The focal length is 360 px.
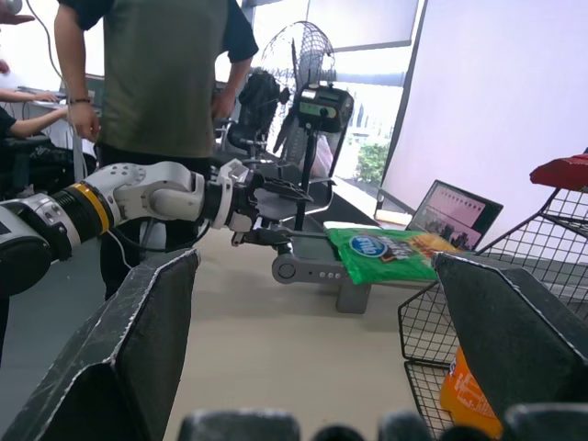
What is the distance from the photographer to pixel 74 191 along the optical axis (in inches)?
14.72

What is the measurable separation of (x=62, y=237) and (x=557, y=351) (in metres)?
0.392

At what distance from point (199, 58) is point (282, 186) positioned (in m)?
0.700

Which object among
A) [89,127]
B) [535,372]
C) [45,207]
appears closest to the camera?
[535,372]

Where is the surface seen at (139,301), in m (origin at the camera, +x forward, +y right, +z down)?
(0.067, -0.028, 0.015)

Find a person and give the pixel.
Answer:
(157, 84)

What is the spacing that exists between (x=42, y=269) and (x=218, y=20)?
0.960 metres

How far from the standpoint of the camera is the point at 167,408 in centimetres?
7.4

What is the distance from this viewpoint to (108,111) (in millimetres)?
1026

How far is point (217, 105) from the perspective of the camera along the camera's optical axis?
120.0cm

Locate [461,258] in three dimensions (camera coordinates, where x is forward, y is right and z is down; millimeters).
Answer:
(90, 43, 9)

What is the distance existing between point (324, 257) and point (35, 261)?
32.8 cm

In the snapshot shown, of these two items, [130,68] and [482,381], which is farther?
[130,68]

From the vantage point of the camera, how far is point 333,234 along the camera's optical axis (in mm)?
543

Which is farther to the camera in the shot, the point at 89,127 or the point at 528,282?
the point at 89,127

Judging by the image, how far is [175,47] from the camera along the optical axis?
100.1cm

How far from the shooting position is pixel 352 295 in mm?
482

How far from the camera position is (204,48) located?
1040mm
